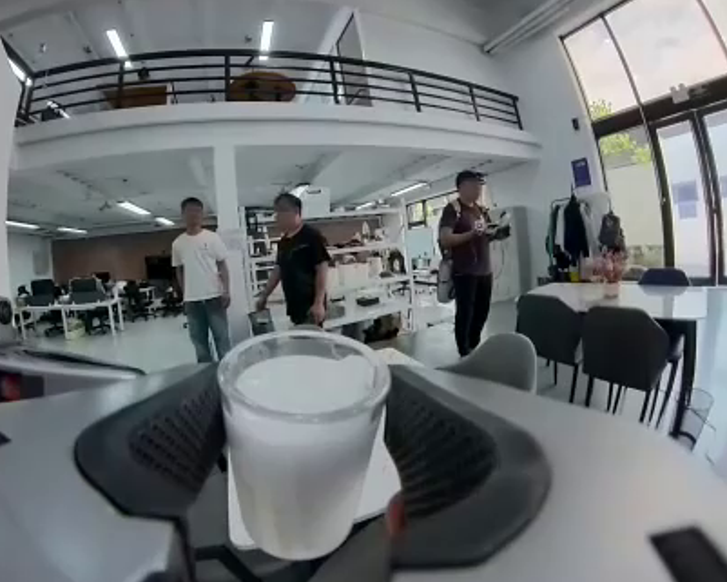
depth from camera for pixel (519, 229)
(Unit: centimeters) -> That's 509.0 cm.
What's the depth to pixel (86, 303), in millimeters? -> It's about 4042 mm away.
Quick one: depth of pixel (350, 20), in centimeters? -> The depth is 319.4 cm.
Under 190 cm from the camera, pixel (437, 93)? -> No
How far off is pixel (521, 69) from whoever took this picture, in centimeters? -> 400.8 cm.
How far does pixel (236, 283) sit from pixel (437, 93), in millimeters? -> Roughly 4073 mm.
